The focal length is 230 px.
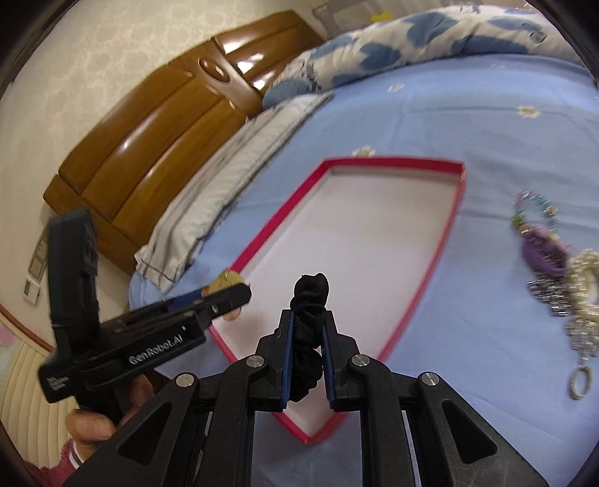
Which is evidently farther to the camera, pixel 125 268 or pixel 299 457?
pixel 125 268

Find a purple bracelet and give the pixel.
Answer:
(543, 251)

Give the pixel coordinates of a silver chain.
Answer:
[580, 375]

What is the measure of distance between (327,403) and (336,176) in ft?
0.985

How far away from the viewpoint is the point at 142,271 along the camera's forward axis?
0.536 m

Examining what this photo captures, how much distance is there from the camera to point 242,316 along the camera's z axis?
263 millimetres

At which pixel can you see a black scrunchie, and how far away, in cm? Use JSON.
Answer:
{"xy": [309, 300], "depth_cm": 12.7}

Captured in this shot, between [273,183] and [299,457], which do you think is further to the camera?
[273,183]

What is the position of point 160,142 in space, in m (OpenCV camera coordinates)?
(-0.549, -0.440, 0.671)

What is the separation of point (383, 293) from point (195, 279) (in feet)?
1.096

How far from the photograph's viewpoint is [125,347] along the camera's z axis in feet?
0.269

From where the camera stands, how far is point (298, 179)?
40.2 centimetres

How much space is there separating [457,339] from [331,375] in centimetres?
11.6

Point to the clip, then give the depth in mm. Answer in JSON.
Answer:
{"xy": [227, 281], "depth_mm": 189}

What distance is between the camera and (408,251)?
198 mm

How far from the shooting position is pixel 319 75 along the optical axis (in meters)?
0.637

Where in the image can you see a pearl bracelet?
[585,277]

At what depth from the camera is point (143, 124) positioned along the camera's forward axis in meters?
0.611

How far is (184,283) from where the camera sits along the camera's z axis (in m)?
0.405

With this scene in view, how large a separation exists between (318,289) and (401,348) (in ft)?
0.275

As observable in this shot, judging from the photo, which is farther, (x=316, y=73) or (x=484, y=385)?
(x=316, y=73)

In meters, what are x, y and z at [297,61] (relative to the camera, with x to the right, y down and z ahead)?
(-0.029, -0.843, 0.722)
